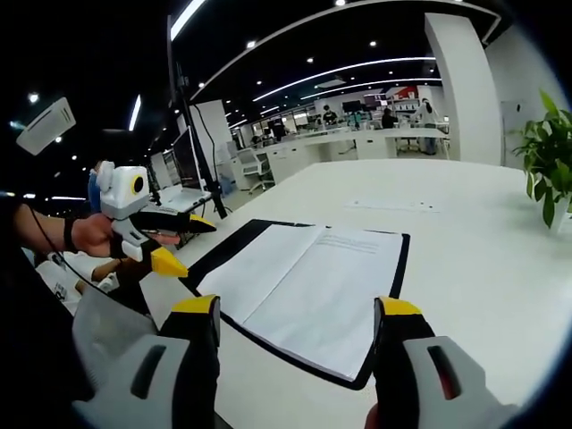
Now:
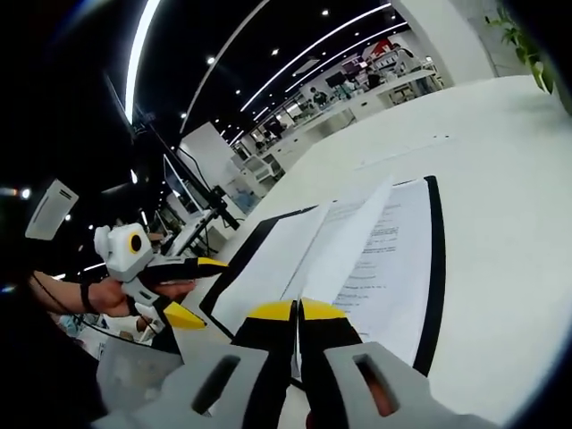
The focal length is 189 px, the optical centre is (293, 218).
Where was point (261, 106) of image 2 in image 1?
[272, 104]
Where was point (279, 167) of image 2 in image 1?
[268, 168]
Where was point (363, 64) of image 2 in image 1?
[383, 103]
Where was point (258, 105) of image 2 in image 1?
[270, 102]
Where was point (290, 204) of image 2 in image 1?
[284, 213]
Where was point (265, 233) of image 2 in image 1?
[257, 232]
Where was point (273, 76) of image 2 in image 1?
[297, 81]
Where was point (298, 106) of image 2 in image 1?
[306, 117]
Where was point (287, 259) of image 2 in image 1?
[278, 262]
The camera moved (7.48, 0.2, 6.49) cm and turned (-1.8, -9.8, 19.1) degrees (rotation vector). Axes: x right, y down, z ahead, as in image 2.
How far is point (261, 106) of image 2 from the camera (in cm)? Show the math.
In image 1: (272, 104)
Lens distortion: too large to triangulate
Depth by eye ≈ 508.8 cm
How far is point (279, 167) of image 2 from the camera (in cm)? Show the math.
In image 1: (268, 168)
Lens distortion: small
Without the rotation = (268, 168) rotated by (1.8, 9.8, -19.1) degrees = (284, 168)
Parallax in x = 284 − 279 = 5 px, too small to triangulate
Depth by eye ≈ 331.7 cm
